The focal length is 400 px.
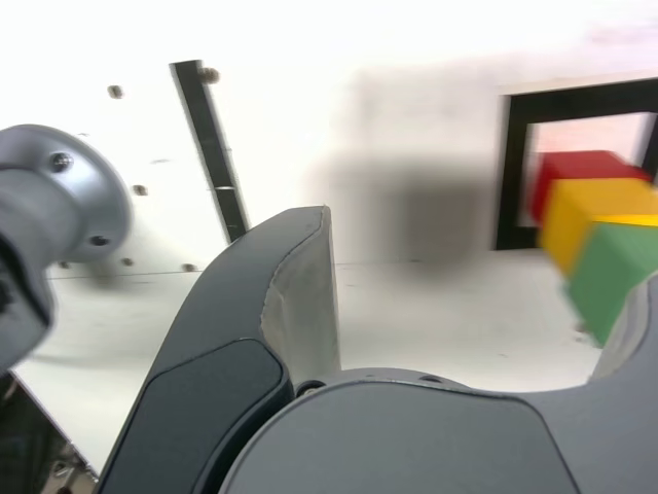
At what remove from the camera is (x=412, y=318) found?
32.4cm

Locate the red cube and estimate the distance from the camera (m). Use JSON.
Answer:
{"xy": [576, 173], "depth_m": 0.215}

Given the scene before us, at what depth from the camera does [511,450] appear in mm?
50

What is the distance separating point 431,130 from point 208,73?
0.136m

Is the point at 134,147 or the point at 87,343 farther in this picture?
the point at 87,343

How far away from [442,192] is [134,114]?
0.669ft

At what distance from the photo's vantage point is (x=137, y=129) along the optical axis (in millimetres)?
258

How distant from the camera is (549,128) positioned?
0.233 meters

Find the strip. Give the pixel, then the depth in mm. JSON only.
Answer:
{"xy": [210, 143], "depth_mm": 259}

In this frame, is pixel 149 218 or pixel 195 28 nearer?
pixel 195 28

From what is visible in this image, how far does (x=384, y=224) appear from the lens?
0.279 m

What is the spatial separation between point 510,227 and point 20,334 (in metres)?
0.314

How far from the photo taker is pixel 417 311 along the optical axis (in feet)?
1.046

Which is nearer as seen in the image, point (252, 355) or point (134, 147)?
point (252, 355)

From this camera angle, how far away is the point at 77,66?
240 mm

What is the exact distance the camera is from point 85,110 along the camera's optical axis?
255 millimetres

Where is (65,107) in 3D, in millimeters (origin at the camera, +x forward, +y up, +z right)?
(255, 90, -167)

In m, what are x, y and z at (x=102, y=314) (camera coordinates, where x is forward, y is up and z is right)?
(0.358, -0.060, -0.201)

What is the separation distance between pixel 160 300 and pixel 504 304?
0.915 feet
